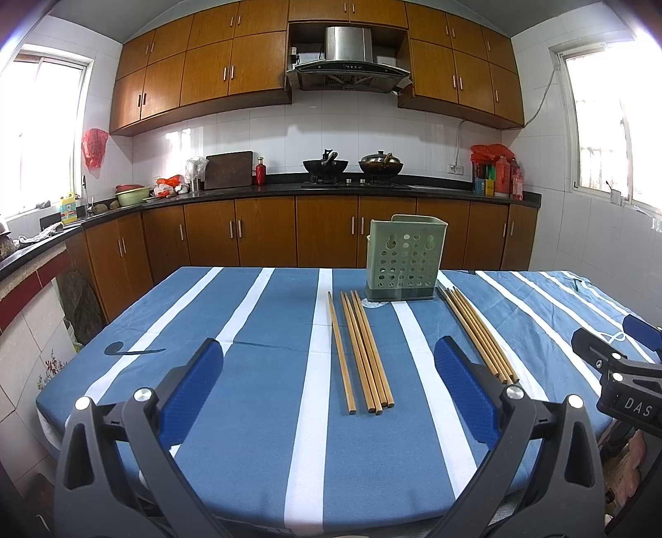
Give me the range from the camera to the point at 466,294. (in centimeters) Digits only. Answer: 45.0
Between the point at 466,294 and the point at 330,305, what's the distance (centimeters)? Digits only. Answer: 27.2
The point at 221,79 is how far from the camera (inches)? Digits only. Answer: 50.1
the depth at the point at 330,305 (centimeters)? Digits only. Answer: 41.3
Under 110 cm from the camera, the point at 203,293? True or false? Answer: True.
